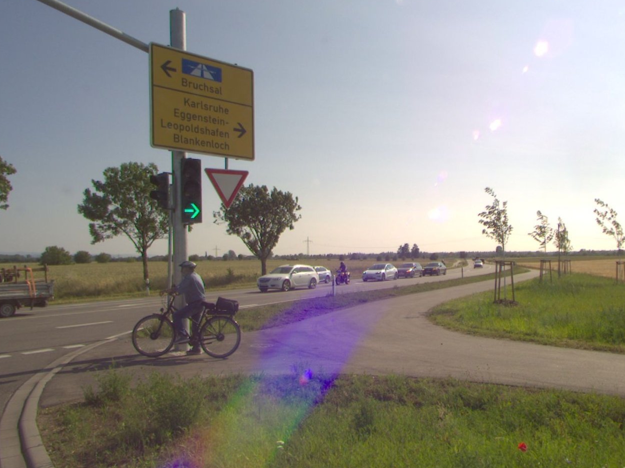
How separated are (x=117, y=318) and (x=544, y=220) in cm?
2631

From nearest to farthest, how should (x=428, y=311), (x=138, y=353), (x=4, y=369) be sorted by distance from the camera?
(x=4, y=369) → (x=138, y=353) → (x=428, y=311)

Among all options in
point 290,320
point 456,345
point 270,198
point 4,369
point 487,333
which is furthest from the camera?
point 270,198

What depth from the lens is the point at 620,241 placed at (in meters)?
33.5

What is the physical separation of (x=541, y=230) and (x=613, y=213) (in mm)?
7150

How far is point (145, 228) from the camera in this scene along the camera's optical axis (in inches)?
1559

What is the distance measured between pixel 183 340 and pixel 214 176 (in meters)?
3.02

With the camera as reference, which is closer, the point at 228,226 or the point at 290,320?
the point at 290,320

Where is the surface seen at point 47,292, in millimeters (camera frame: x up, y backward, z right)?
(-2032, -18472, -9290)

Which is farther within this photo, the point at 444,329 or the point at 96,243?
the point at 96,243

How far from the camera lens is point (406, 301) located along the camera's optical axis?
22062 mm

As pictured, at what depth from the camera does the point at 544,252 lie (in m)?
31.0

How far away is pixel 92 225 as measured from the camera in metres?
38.5

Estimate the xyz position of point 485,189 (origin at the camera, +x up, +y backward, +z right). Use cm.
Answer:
(186, -2067, 752)

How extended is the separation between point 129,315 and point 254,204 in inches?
1262

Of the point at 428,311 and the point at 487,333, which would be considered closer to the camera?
the point at 487,333

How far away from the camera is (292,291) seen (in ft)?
93.2

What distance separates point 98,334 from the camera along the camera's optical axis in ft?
38.6

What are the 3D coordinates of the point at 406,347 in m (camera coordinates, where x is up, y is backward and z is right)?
(-2.28, -9.99, 1.97)

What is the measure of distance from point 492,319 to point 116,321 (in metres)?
10.8

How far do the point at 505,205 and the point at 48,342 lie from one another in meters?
17.3

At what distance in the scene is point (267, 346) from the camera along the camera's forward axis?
32.9 feet

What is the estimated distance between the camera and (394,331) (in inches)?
493
